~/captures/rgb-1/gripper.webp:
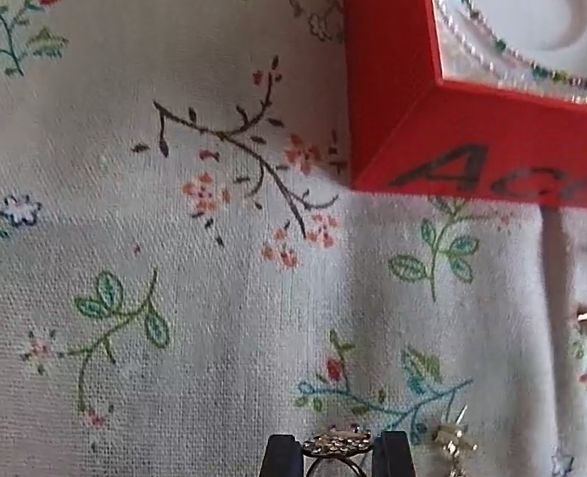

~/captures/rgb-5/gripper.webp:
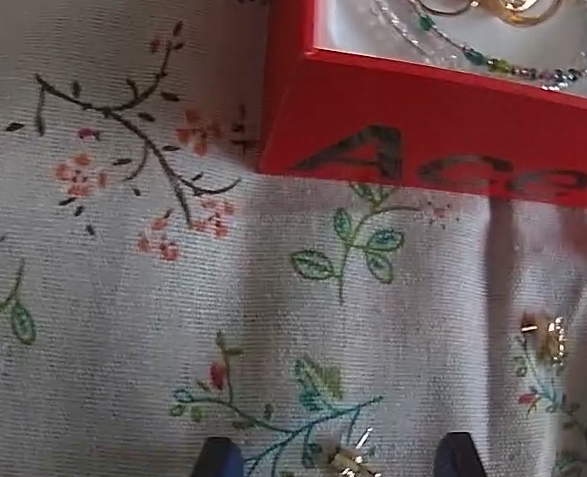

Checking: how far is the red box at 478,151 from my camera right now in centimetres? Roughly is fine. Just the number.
13
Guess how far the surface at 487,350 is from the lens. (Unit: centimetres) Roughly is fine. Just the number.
15
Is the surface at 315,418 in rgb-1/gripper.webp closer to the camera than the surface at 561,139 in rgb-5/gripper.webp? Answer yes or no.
No.
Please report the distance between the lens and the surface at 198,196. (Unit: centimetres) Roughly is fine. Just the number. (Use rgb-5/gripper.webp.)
14
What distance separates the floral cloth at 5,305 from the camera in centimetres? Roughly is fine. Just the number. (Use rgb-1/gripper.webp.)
13
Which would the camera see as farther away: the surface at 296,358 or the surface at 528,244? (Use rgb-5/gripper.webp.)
surface at 528,244
